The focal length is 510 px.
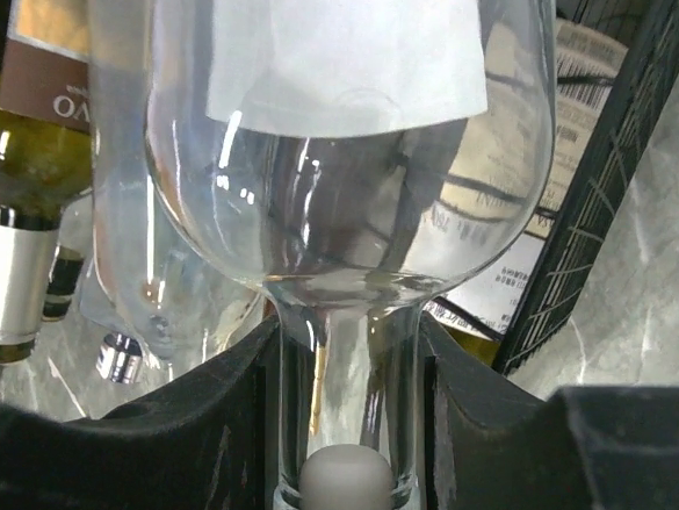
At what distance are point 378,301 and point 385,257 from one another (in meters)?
0.012

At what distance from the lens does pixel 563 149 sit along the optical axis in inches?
7.47

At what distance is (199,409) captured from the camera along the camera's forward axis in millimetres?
76

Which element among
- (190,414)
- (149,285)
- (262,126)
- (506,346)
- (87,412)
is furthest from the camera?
(87,412)

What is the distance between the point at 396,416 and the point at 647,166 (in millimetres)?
199

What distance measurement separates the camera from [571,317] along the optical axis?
0.844 feet

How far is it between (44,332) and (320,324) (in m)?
0.463

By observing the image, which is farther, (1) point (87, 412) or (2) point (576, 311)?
(1) point (87, 412)

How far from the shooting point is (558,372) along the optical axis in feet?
0.855

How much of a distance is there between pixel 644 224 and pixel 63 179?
0.274 meters

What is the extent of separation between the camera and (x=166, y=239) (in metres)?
0.176

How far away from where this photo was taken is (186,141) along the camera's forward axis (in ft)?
0.377

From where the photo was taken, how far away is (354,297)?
118 millimetres

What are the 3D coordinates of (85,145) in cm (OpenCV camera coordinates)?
(-10.8, -4.7, 22.3)

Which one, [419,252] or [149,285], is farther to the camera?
[149,285]

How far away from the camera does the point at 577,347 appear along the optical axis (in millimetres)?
256

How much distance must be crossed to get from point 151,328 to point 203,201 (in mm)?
92

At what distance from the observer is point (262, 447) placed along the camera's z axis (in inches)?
3.87

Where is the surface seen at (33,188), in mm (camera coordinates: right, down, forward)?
(-133, -29, 228)

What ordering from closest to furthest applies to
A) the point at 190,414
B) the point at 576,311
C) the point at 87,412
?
the point at 190,414
the point at 576,311
the point at 87,412

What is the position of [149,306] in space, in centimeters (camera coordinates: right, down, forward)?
(-6.8, 1.8, 18.6)

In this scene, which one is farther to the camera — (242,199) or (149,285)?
(149,285)
